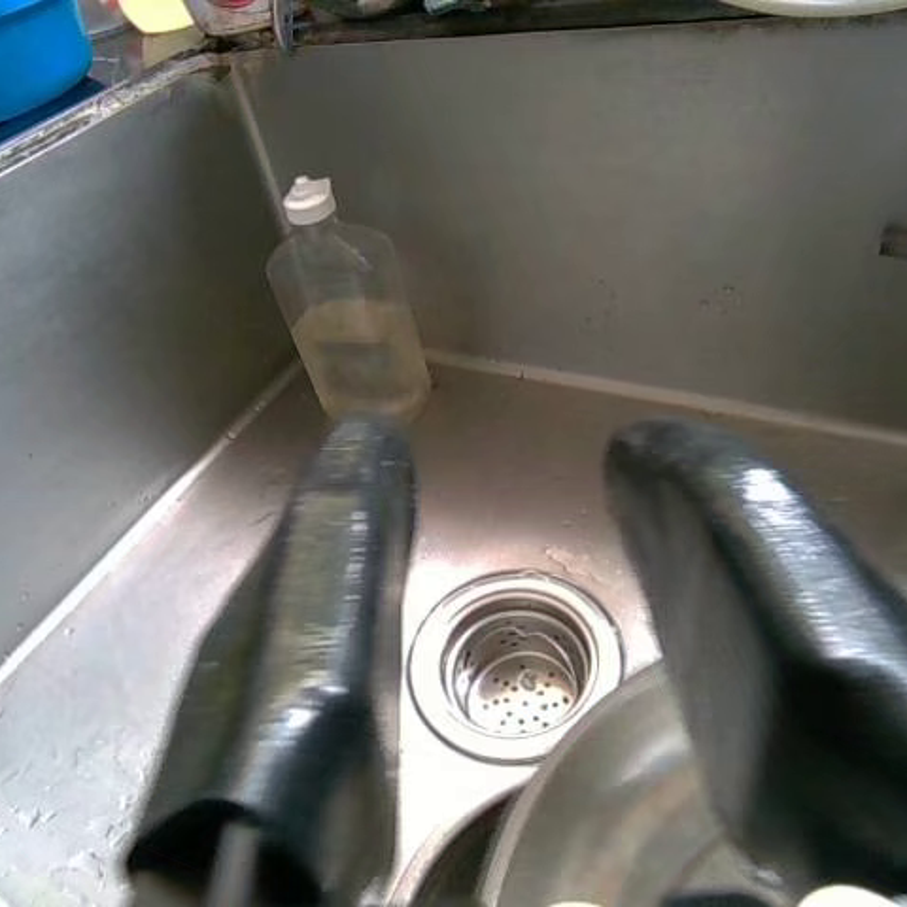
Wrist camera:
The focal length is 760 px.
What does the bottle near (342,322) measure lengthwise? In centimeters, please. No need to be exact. Approx. 16 centimeters.
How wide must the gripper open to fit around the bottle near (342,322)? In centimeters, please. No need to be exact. Approx. 8 centimeters.
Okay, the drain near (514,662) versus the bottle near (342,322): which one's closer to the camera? The drain.
